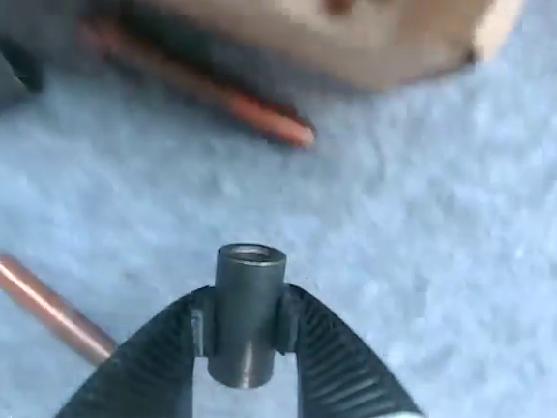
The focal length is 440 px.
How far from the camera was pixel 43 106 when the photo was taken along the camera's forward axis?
0.141 meters

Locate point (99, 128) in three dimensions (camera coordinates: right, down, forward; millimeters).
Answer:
(-57, -26, 141)

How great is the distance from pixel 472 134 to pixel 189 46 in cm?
9.2

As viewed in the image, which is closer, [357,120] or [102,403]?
[102,403]

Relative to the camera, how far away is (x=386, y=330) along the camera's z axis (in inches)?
5.96

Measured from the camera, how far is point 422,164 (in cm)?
14.0

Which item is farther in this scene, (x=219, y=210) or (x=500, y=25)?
(x=219, y=210)

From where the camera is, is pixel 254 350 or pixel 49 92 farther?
pixel 49 92

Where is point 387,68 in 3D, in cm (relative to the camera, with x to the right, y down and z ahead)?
(2.5, -3.2, 10.1)

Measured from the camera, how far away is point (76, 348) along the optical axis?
5.86 inches

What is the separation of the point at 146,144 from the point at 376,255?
0.083 meters

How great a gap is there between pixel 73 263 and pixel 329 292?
0.087 metres

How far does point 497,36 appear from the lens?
73 millimetres

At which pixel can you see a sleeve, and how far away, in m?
(247, 274), 0.109 m

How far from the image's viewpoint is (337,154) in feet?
0.459

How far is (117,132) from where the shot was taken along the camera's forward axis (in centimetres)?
14.1

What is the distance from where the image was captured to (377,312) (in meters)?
0.150

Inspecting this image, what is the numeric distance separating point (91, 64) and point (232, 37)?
45mm
